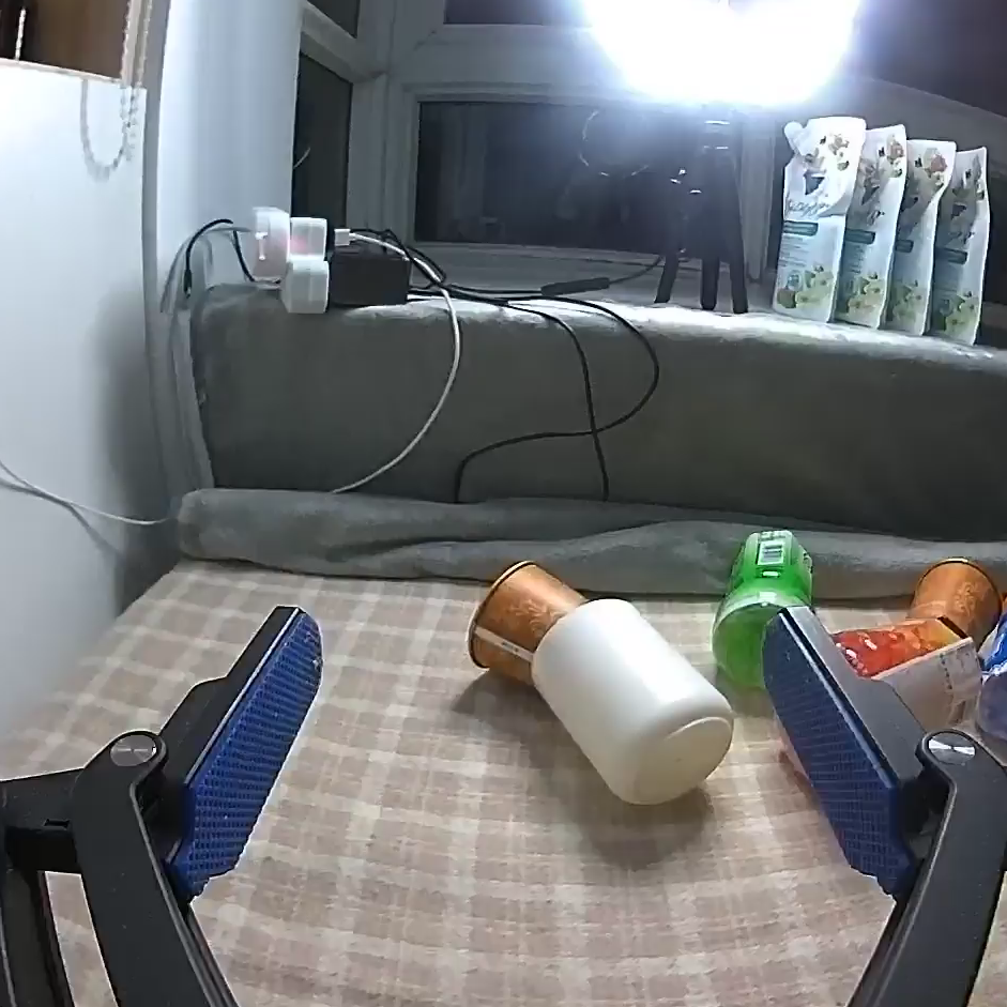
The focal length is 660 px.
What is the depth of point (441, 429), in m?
0.514
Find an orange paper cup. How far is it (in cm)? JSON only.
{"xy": [520, 618], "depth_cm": 35.9}
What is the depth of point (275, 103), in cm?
66.7
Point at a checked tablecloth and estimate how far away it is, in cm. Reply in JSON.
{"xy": [448, 883], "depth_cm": 24.3}
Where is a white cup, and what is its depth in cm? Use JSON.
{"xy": [632, 701], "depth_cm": 28.6}
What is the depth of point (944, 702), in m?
0.277
